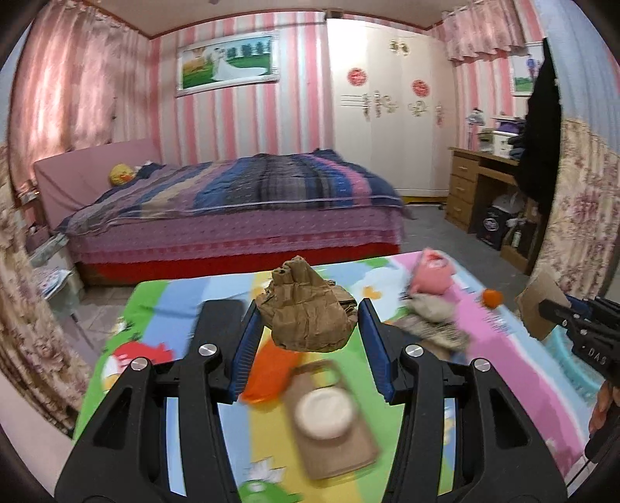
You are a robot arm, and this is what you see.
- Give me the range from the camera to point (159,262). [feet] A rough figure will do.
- about 4 ft
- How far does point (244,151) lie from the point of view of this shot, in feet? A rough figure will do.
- about 9 ft
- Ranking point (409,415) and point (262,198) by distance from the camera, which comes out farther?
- point (262,198)
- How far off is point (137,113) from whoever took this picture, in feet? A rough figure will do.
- about 7 ft
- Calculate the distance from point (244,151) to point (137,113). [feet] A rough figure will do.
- about 5 ft
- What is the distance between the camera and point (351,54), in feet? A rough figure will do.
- about 6 ft
